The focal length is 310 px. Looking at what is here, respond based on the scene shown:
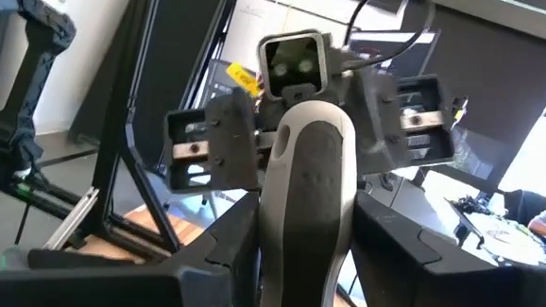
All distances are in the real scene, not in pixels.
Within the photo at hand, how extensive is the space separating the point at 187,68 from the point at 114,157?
2.173 meters

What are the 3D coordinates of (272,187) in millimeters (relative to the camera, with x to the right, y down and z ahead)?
(0, 10, 90)

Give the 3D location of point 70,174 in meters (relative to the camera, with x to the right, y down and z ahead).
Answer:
(-1.518, 0.156, 2.286)

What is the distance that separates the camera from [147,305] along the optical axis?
3.6cm

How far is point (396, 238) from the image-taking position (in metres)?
0.069

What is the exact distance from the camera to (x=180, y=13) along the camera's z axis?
253.7 cm

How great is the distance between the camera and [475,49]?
286.7 cm

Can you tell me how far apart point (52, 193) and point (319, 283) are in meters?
0.825

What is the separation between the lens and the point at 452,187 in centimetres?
323.0

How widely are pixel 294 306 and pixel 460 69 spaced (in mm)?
3484

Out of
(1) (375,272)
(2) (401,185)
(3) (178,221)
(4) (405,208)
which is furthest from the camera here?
(2) (401,185)

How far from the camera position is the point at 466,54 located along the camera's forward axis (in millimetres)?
2890

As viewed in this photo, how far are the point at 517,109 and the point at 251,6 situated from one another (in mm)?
2758

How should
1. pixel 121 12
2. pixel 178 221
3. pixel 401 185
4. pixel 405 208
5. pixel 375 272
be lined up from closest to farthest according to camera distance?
pixel 375 272 → pixel 178 221 → pixel 405 208 → pixel 401 185 → pixel 121 12

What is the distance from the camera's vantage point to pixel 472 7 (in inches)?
109.11

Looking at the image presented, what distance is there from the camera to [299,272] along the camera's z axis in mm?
86

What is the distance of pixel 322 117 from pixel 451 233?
95.7 centimetres

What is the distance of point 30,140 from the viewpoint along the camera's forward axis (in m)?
0.698

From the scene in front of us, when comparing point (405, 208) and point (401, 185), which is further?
point (401, 185)

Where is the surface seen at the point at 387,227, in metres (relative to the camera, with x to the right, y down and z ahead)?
(0.028, 0.018, 0.075)

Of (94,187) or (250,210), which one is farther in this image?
(94,187)

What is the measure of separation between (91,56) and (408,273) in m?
3.126
